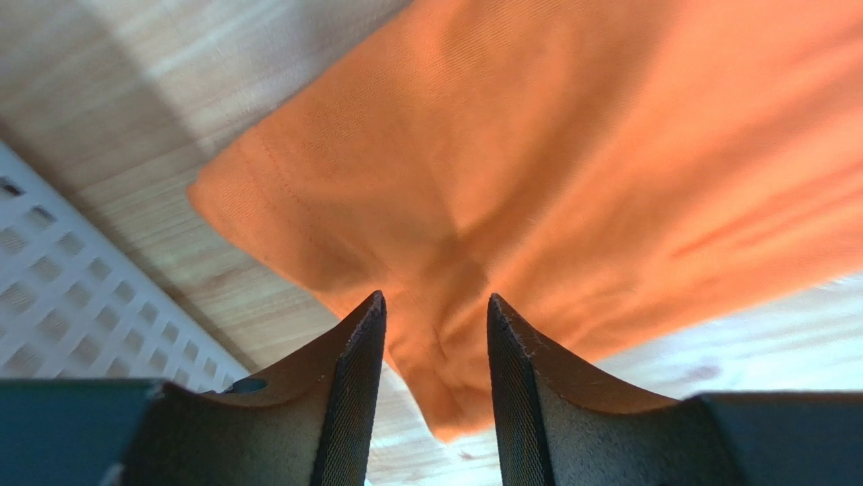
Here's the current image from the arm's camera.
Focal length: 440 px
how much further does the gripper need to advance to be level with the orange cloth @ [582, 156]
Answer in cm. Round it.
Around 3 cm forward.
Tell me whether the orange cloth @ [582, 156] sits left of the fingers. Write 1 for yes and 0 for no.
0
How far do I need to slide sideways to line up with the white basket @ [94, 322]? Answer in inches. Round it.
From here, 4 in to the left.
